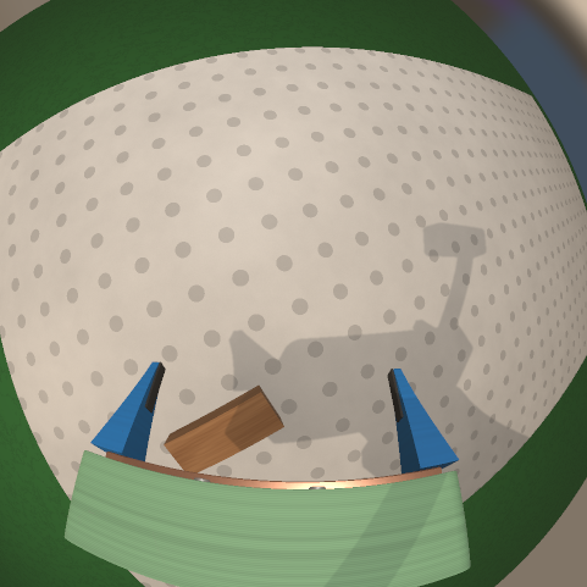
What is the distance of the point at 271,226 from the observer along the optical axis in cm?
18.2

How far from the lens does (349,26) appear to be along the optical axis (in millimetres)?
1334

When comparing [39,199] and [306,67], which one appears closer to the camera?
[39,199]

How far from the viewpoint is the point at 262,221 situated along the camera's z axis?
0.596 feet

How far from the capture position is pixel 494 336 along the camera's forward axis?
0.22 metres

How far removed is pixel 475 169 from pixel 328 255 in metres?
0.21

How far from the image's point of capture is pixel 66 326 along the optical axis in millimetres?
147

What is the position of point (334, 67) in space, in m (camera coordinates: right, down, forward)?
(0.042, -0.232, 0.209)

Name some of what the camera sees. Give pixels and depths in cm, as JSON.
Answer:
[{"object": "block", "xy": [223, 431], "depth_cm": 14.7}]

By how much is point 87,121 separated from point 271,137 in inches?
6.83

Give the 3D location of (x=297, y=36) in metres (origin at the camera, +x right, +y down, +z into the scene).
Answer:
(0.018, -1.708, 1.225)

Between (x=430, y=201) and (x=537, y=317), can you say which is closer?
(x=430, y=201)

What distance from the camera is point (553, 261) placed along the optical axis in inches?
10.11

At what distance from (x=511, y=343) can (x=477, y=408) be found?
8.2 cm

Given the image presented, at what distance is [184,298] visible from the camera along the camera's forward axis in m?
0.17

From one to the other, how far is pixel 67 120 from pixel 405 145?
1.062 feet

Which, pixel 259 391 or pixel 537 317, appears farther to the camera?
pixel 537 317

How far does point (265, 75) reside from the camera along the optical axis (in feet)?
0.63
